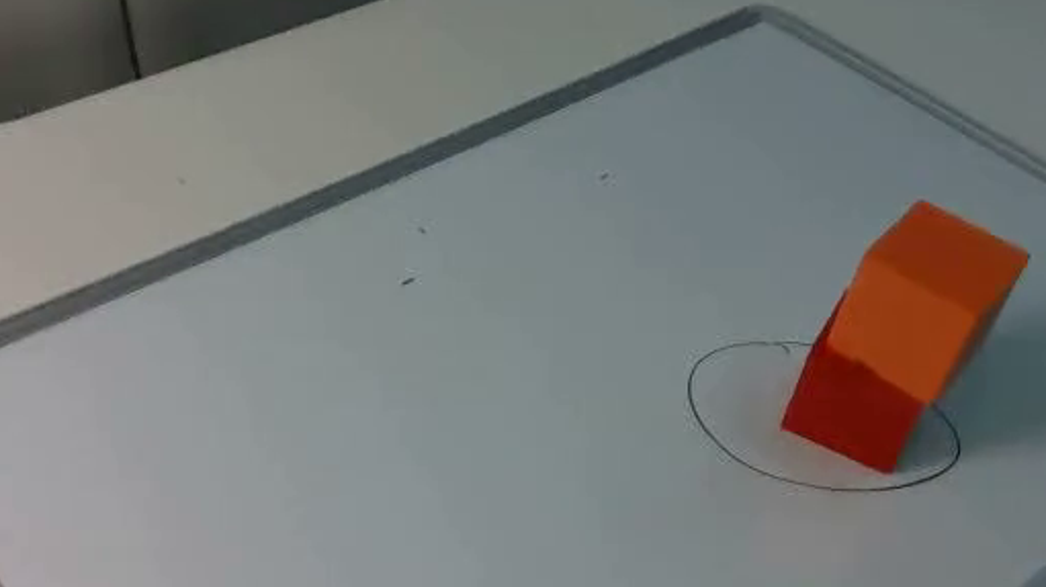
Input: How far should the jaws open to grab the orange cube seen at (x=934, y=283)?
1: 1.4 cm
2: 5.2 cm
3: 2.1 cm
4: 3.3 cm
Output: 2
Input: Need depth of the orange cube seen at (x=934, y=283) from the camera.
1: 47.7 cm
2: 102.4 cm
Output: 1
